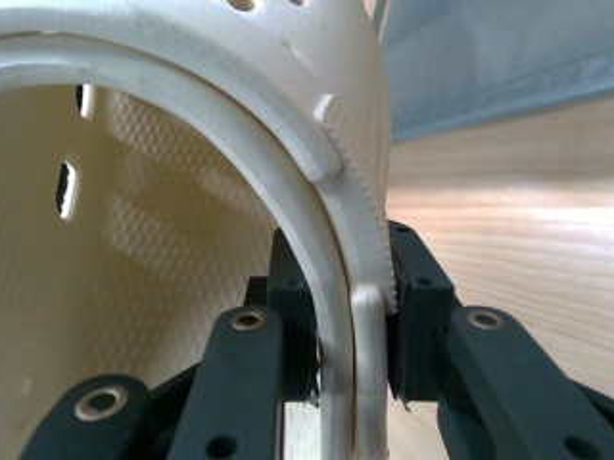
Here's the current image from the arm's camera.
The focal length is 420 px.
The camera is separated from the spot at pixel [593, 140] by 25.3 centimetres.
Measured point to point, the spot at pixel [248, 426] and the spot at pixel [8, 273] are 11.3 centimetres apart.
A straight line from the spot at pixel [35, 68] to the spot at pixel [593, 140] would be 28.9 centimetres long.
